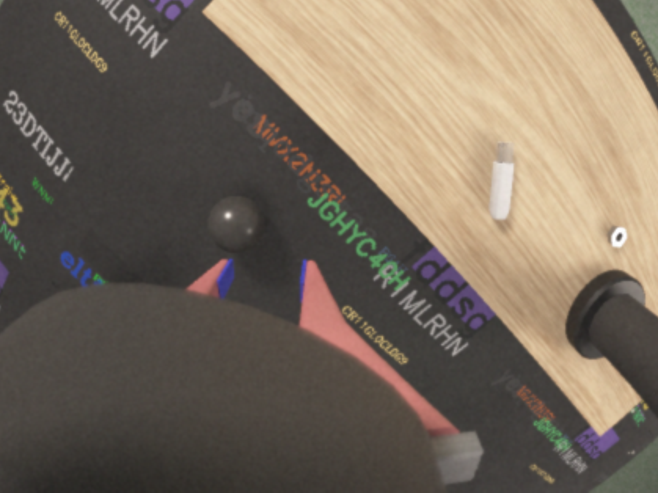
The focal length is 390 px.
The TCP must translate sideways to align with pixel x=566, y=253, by 224 millimeters right.
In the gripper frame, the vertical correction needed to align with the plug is 8 millimeters up.
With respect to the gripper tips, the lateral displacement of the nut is 281 millimeters right.
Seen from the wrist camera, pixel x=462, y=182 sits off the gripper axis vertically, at 4 millimeters up.
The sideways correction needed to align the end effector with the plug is 146 millimeters right.
